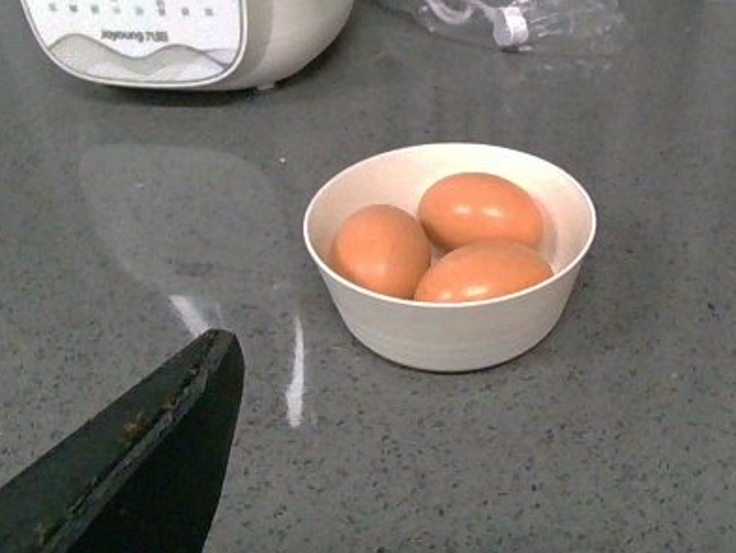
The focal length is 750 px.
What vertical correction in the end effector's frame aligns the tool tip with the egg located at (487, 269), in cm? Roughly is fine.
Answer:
down: 10 cm
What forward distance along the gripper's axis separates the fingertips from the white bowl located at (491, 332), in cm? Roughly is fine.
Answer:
about 14 cm
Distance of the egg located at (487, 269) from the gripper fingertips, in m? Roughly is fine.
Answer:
about 0.18 m
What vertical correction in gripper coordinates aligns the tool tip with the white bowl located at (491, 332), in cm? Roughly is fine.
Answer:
down: 12 cm
